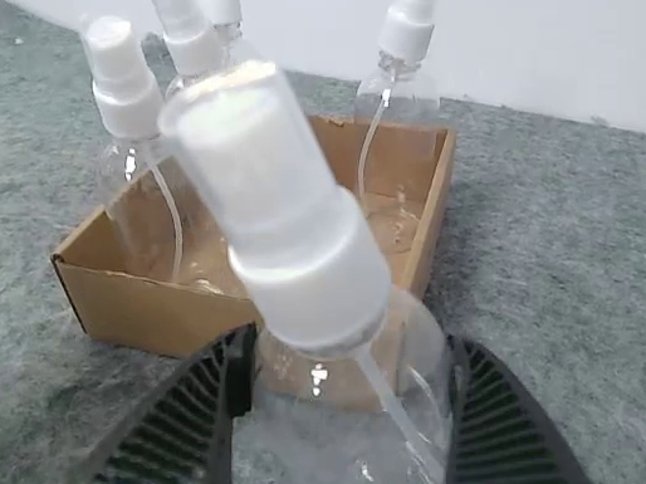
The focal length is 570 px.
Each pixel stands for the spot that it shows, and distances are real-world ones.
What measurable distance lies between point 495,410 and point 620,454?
0.161m

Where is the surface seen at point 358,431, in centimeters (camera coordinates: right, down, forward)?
(0.7, 3.7, 11.2)

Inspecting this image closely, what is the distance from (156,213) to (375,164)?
0.389 feet

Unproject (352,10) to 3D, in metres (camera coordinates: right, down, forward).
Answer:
(0.024, -0.185, 0.450)

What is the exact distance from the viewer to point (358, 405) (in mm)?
110

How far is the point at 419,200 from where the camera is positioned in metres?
0.334

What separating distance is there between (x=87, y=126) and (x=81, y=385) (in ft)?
0.822

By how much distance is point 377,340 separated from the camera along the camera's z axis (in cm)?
10.9

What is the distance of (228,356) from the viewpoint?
0.115 metres

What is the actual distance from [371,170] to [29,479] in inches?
8.20

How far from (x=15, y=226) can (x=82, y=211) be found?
0.037 metres

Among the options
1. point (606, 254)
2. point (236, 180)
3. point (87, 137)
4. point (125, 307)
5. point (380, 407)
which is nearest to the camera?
point (236, 180)

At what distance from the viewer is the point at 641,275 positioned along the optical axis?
0.291 m

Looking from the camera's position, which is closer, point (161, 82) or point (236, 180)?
point (236, 180)

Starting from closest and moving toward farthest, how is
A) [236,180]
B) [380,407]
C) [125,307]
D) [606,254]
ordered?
[236,180] < [380,407] < [125,307] < [606,254]

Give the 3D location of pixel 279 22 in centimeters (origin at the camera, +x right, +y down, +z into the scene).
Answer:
(-3.7, -18.9, 48.6)

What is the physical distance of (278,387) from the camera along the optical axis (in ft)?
0.373

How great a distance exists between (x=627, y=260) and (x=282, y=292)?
0.268 meters

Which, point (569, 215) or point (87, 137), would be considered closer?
point (569, 215)

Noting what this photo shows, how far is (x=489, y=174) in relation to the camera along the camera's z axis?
36.9 cm

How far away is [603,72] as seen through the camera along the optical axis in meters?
0.393

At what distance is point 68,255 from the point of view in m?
0.250

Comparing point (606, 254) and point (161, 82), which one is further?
point (161, 82)
